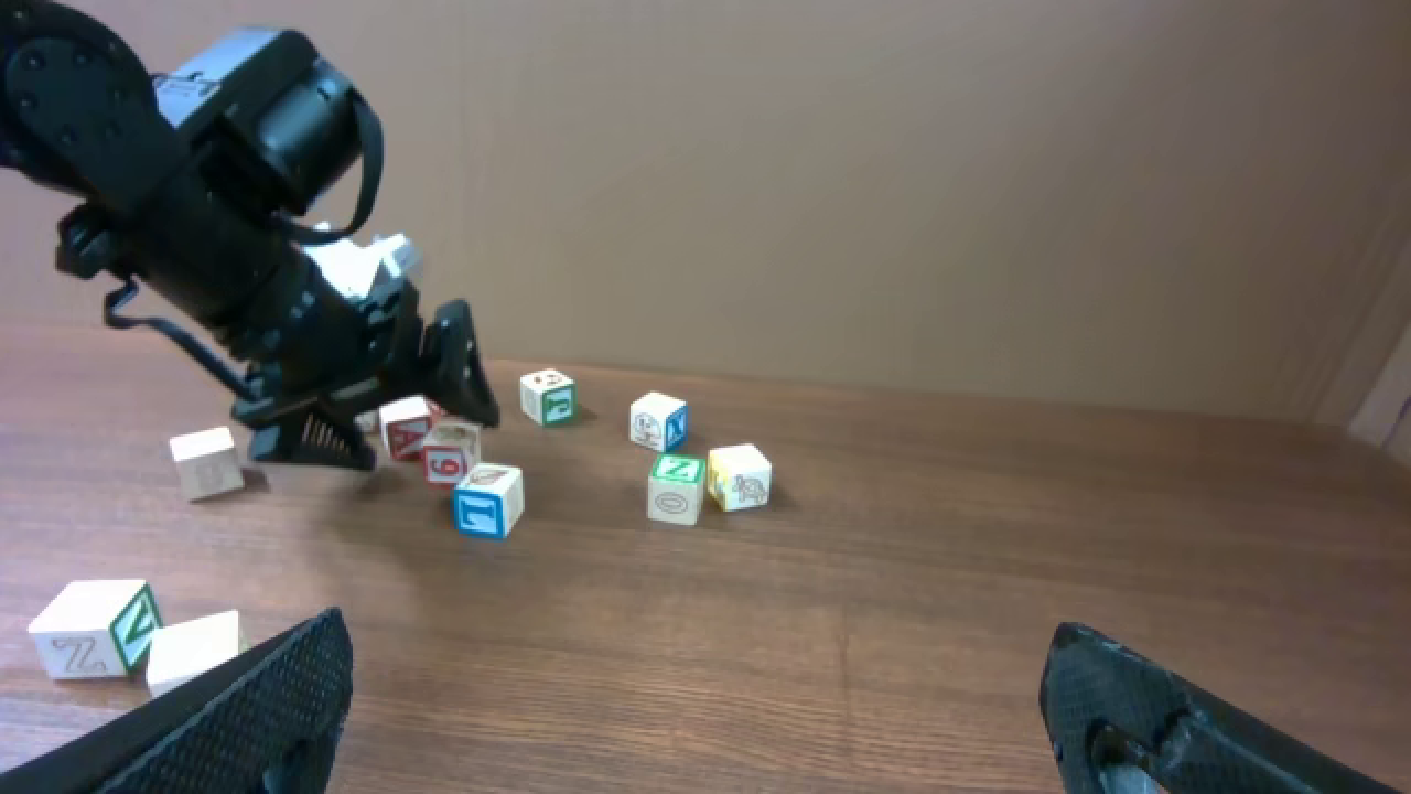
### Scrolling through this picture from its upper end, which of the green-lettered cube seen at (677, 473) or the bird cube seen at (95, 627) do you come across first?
the green-lettered cube

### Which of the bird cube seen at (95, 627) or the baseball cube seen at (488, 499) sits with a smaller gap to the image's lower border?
the bird cube

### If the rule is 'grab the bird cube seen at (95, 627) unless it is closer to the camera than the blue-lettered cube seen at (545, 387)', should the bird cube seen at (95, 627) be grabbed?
no

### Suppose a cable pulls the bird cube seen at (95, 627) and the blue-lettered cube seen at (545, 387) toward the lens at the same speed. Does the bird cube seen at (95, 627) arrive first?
yes

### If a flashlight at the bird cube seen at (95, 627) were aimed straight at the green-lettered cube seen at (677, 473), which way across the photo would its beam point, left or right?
right

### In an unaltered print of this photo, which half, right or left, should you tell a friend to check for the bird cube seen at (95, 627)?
left

